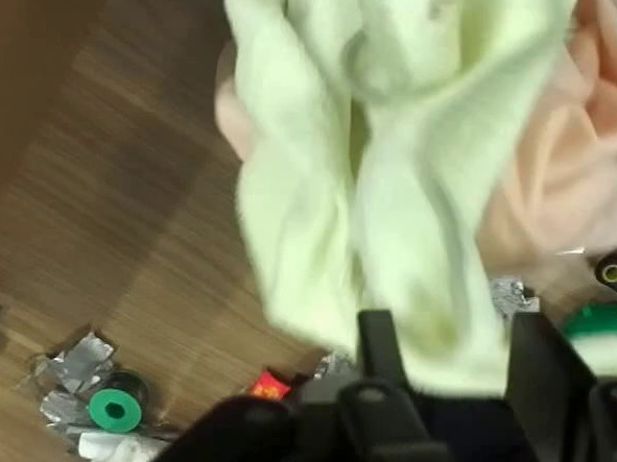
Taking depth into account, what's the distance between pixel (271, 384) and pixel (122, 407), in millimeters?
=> 139 millimeters
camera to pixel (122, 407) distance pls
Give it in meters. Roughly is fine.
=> 0.70 meters
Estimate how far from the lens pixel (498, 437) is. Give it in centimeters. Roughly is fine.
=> 60 centimeters
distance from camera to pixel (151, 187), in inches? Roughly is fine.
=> 25 inches
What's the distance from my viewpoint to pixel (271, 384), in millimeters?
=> 703 millimeters
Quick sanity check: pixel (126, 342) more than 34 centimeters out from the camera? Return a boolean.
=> True
